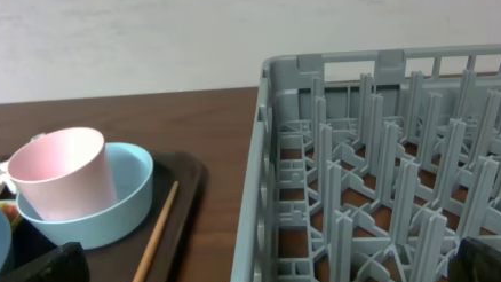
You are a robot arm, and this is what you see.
Does the end effector need a leftward or rightward shift to align with the pink cup at [77, 171]?
A) left
B) right
Answer:
A)
In the left-right direction, how far is the light blue bowl at [97, 229] from the fingers?
A) right: 13.9 centimeters
B) left: 13.9 centimeters
Answer:
B)
How much more must the gripper move forward for its fingers to be level with the light blue bowl at [97, 229]?
A) 11.7 centimeters
B) 17.6 centimeters
C) 26.7 centimeters
D) 40.3 centimeters
Answer:
B)
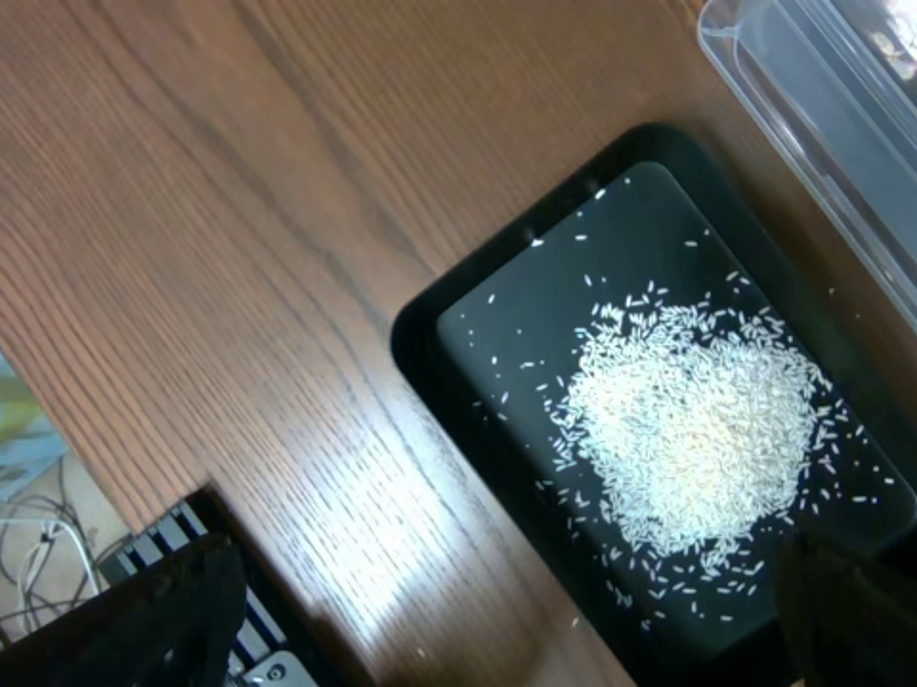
Does the end effector need a leftward or rightward shift to align with the black tray at [484, 331]?
A) right
B) left
Answer:
B)
How much more must the gripper move forward for its fingers to be level with the black tray at [484, 331]?
A) 25.3 centimeters
B) 13.8 centimeters
Answer:
A)
